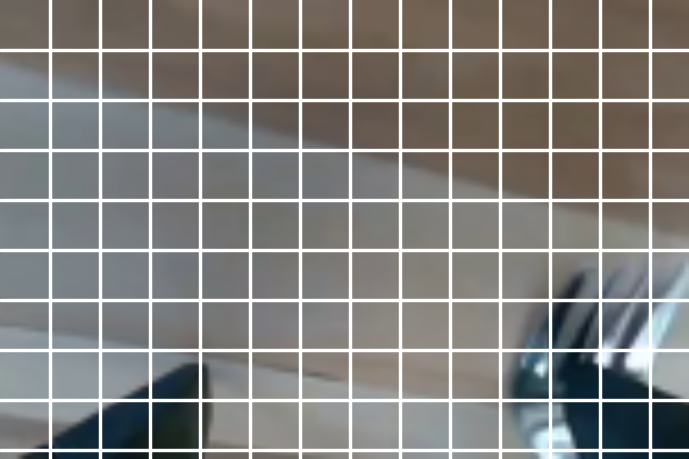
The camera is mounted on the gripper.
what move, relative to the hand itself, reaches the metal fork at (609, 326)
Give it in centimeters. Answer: 4.1 to the right, 0.7 up, 1.1 forward
